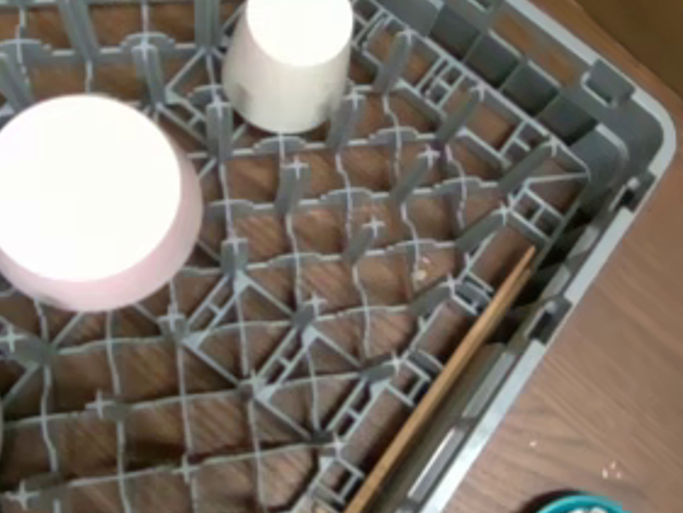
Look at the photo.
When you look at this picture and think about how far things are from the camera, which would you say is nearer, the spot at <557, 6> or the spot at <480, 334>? spot at <480, 334>
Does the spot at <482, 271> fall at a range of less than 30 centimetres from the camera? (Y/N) N
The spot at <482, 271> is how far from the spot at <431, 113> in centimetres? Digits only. 11.2
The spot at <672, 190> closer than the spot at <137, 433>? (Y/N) N
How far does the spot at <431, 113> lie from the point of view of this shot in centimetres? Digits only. 53.1
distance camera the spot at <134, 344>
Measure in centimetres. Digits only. 47.3
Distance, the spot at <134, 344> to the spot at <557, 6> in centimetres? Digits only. 39.1
